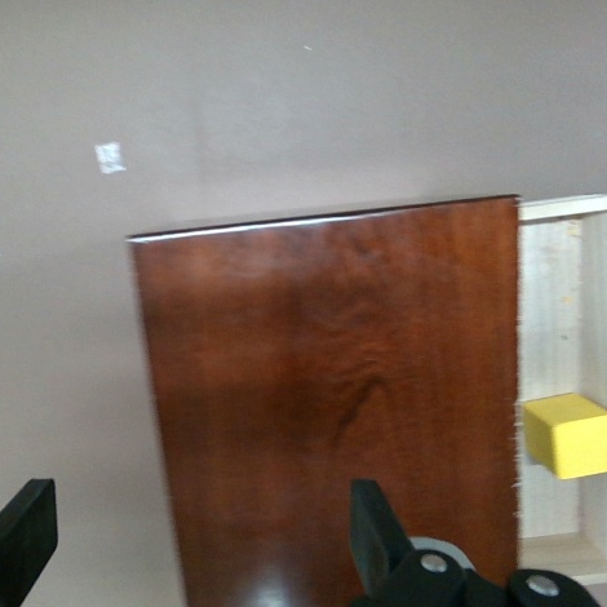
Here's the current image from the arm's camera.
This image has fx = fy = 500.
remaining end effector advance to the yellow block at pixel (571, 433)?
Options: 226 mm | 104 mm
226 mm
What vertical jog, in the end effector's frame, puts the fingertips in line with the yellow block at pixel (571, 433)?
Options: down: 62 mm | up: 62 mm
down: 62 mm
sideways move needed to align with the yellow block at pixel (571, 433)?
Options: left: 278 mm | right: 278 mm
right: 278 mm
